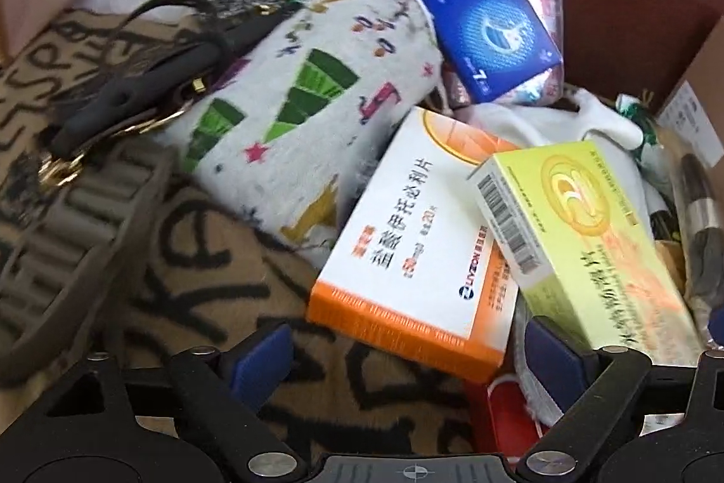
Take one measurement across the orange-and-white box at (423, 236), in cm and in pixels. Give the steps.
Physical size: about 6.0 cm
Edge pixels: (354, 209), (508, 269)
Size in the image = sqrt((508 - 354)^2 + (269 - 209)^2) = 165 px
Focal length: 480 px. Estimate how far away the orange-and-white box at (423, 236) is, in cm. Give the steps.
Depth = focal length * physical size / size in the image = 480 * 6.0 / 165 = 17.5 cm
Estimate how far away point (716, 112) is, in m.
0.269
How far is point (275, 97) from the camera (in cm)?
17.9
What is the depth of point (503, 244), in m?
0.166
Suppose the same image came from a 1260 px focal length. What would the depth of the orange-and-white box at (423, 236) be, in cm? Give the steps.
Depth = focal length * physical size / size in the image = 1260 * 6.0 / 165 = 45.8 cm
